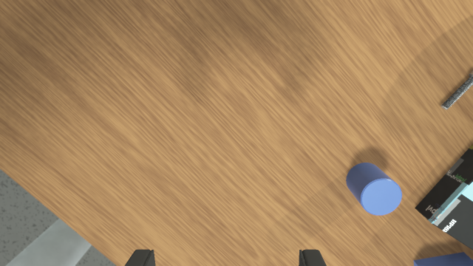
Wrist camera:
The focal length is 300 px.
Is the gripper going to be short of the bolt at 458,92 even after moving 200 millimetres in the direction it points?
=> No.
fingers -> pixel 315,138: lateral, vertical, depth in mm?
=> 70 millimetres to the right; 16 millimetres up; 139 millimetres forward.
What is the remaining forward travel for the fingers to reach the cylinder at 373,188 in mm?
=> 101 millimetres.
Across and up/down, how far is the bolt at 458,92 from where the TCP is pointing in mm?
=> 180 millimetres to the right; 57 millimetres up.
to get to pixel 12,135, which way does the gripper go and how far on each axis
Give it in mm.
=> 202 millimetres to the left; 16 millimetres up; 137 millimetres forward.
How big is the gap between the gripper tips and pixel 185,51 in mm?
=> 171 millimetres.
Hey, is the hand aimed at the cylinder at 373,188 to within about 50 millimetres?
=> No.
